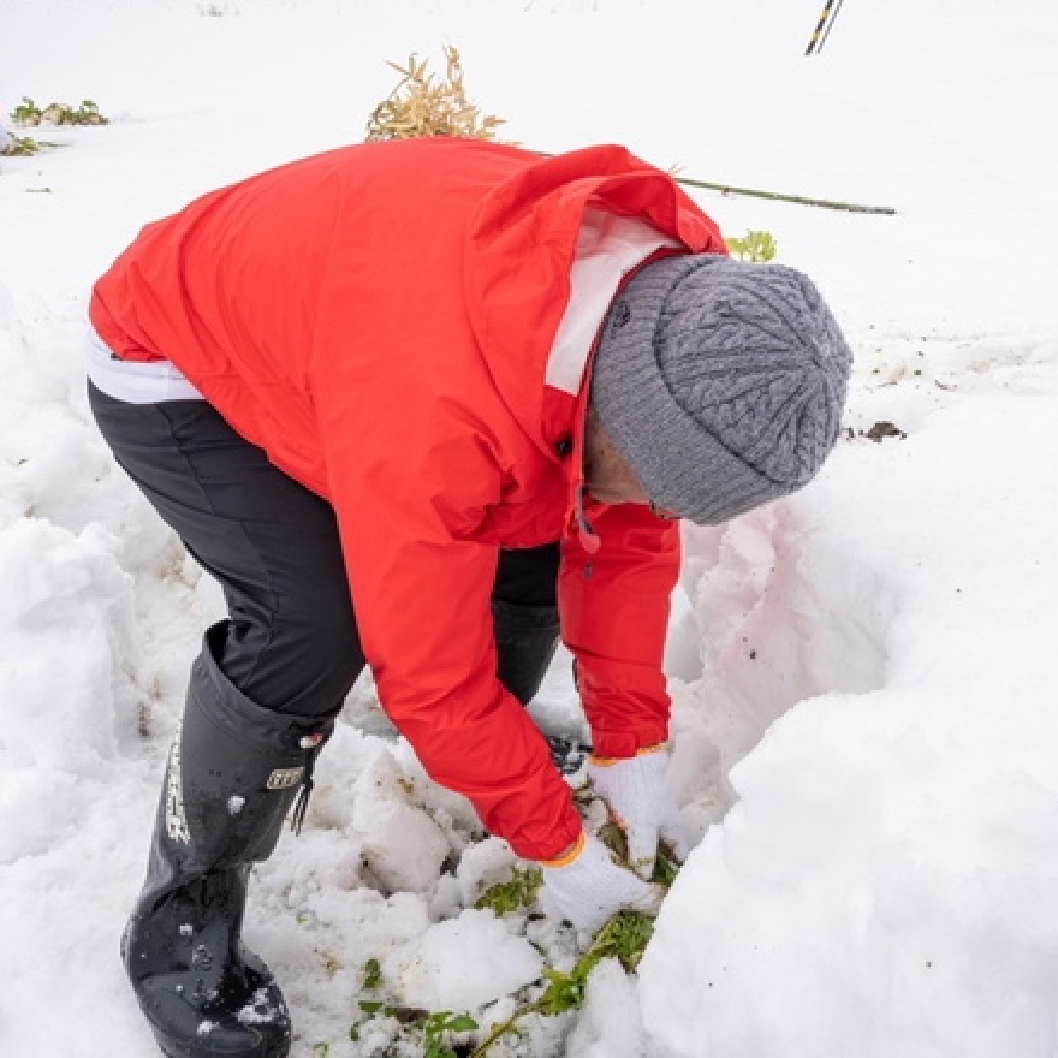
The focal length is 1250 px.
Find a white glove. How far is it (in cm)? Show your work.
Pixel: (640, 804)
Opposite edges: (623, 761), (652, 869)
Size in pixels = sqrt((652 - 623)**2 + (869 - 761)**2) = 112 px
Real size ~ 13.1 cm
Depth = focal length * real size / size in pixels = 1250 * 13.1 / 112 = 146.2 cm
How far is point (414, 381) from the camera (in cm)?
105.0
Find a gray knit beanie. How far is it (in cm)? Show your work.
Pixel: (720, 383)
Opposite edges: (696, 256), (744, 510)
Size in pixels = sqrt((744 - 696)**2 + (510 - 256)**2) = 258 px
Real size ~ 21.8 cm
Depth = focal length * real size / size in pixels = 1250 * 21.8 / 258 = 105.6 cm
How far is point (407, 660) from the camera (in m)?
1.116
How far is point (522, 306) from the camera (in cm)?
104.2
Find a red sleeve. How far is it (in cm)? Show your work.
Pixel: (621, 623)
Opposite edges: (619, 506), (621, 756)
Size in pixels = sqrt((621 - 619)**2 + (756 - 506)**2) = 250 px
Real size ~ 29.0 cm
Depth = focal length * real size / size in pixels = 1250 * 29.0 / 250 = 145.0 cm
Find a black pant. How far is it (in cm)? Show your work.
Pixel: (270, 549)
Opposite edges: (87, 400), (496, 660)
Size in pixels = sqrt((496 - 87)**2 + (660 - 400)**2) = 485 px
Real size ~ 49.6 cm
Depth = focal length * real size / size in pixels = 1250 * 49.6 / 485 = 127.8 cm
